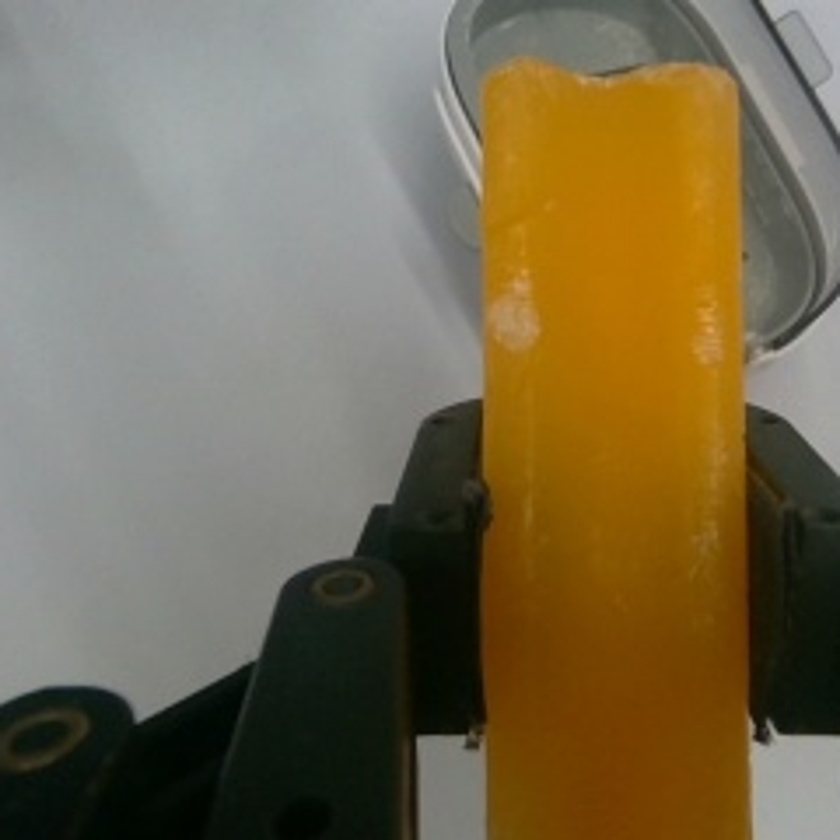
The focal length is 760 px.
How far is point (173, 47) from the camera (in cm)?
24.5
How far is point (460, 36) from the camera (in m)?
0.194
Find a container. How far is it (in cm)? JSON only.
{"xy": [824, 194], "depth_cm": 18.5}
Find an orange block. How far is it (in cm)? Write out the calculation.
Pixel: (610, 474)
Endpoints: (485, 451), (744, 448)
Size in the image = √((744 - 485)² + (451 - 448)²) = 259 px
True size ≈ 2.9 cm
Depth = focal length · true size / size in the image = 760 · 2.9 / 259 = 8.5 cm
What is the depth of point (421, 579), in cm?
7.7
